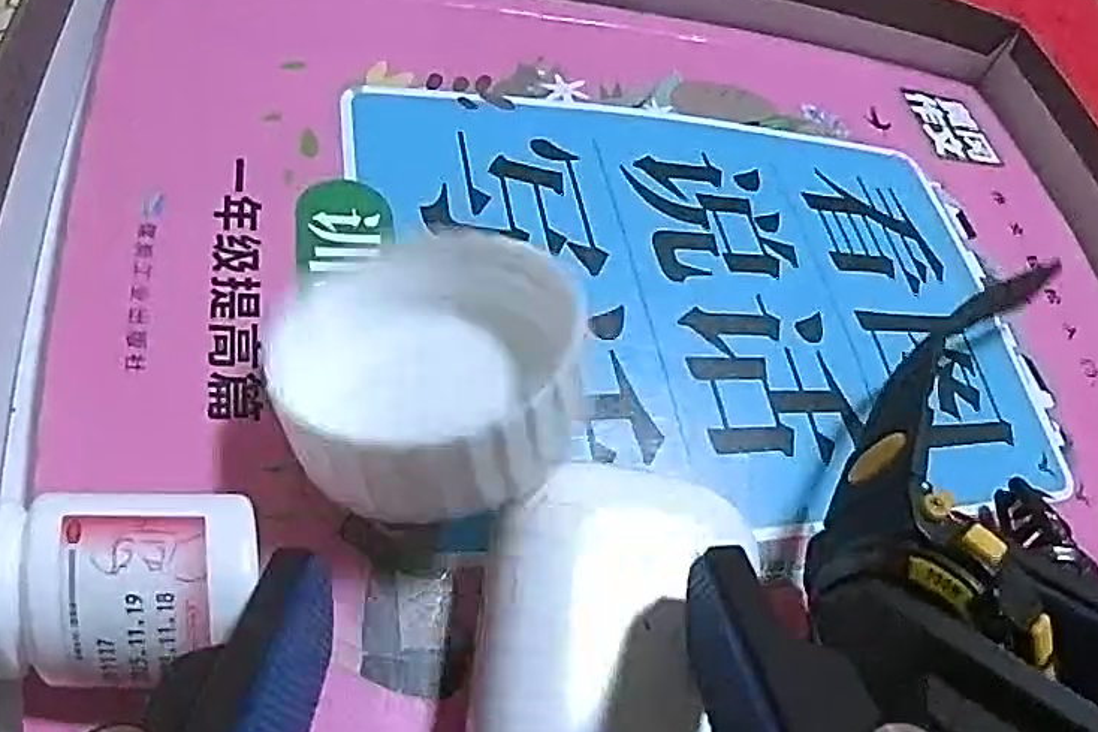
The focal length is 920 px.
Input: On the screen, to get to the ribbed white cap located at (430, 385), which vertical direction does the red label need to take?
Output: up
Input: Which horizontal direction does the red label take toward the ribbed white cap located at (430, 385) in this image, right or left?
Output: right
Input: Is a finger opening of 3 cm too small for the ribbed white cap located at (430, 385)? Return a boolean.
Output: true
